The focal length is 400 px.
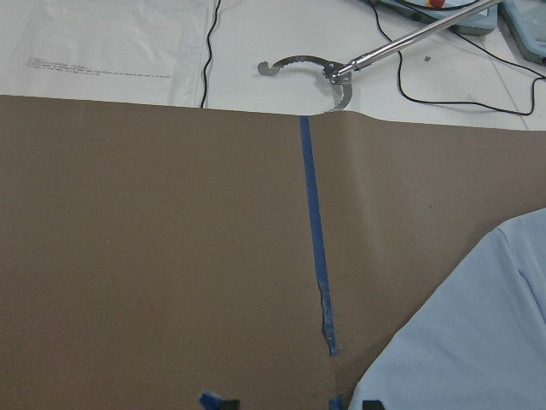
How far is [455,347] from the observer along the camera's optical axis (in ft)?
1.064

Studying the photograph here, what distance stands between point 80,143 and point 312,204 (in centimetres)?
23.1

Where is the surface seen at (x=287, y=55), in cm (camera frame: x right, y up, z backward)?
(2.3, 25.6, -66.8)

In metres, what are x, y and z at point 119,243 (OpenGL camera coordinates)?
(-0.129, -0.031, -0.334)

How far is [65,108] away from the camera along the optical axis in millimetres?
403

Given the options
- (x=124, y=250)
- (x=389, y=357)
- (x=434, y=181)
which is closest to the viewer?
(x=389, y=357)

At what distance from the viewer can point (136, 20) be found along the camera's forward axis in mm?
657

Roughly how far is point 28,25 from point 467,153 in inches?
26.24

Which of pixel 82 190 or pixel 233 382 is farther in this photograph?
pixel 82 190

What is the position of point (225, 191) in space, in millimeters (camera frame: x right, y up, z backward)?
(-45, 15, -377)

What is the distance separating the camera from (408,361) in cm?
31.1

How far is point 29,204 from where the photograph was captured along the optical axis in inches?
13.46

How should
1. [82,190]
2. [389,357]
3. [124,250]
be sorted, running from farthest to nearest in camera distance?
[82,190] → [124,250] → [389,357]

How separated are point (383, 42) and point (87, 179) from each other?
1.927ft

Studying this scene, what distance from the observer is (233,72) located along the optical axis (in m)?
0.625

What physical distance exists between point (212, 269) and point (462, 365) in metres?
0.217

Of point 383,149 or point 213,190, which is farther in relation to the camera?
point 383,149

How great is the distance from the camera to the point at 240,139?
0.414m

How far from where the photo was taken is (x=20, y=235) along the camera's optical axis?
1.071 feet

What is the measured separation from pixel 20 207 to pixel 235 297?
7.87 inches

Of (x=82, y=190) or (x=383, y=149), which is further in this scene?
(x=383, y=149)

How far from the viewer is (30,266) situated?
31.4 centimetres

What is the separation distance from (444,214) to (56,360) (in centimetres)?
36.1
